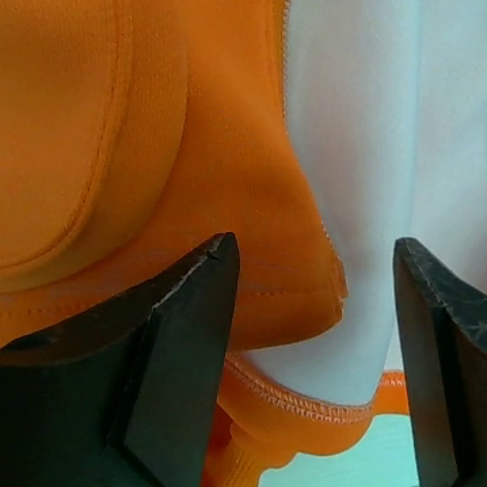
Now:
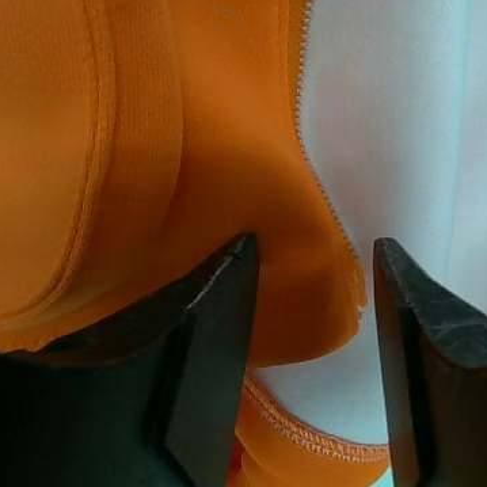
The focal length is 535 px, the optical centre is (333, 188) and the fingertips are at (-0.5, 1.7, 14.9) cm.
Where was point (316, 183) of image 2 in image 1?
[299, 170]
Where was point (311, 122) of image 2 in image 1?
[292, 113]
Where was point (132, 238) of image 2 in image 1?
[136, 204]
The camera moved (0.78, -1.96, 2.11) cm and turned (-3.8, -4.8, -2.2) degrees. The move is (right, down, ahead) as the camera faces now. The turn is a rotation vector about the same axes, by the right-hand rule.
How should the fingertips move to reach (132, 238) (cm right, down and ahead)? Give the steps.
Match in image 1: (136, 204)
Lens distortion: small
With the camera's turn undone = (136, 204) rotated by (3.8, 4.8, 2.2) degrees = (186, 162)
Parallax in y = 162 - 238 = -76 px
Pixels from centre = 162 - 188 = -26 px
Depth = (focal length * move down - pixels from centre * move ahead) / parallax = (535 * (-1.96) - (-26) * 2.11) / (-76) = (-1048.6 - (-54.86)) / (-76) = -993.74 / (-76) = 13.1 cm
Right of the camera = (x - centre x) * depth / focal length = (132 - 333) * 13.1 / 535 = -4.9 cm
Down from the camera = (y - centre y) * depth / focal length = (238 - 188) * 13.1 / 535 = 1.2 cm
From the fingertips = (right, down, depth) - fingertips = (-4.9, 1.2, 13.1) - (-0.5, 1.7, 14.9) = (-4.4, -0.5, -1.8) cm
Between the fingers? maybe
